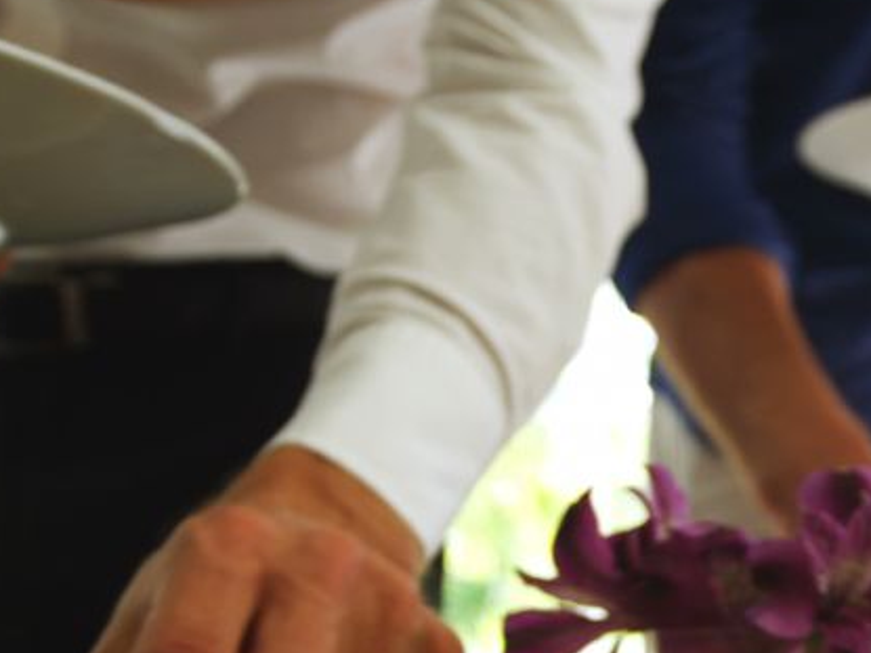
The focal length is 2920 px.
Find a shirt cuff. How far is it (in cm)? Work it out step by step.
Pixel: (406, 416)
Edge pixels: (322, 353), (481, 473)
Span in pixels = √((481 − 322)² + (473 − 353)²) = 199 px
Real span ≈ 7.8 cm
Distance from the camera = focal length × real span ÷ span in pixels = 2920 × 7.8 ÷ 199 = 114.5 cm
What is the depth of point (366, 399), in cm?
112.1
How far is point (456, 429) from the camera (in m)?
1.158
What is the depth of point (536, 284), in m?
1.209
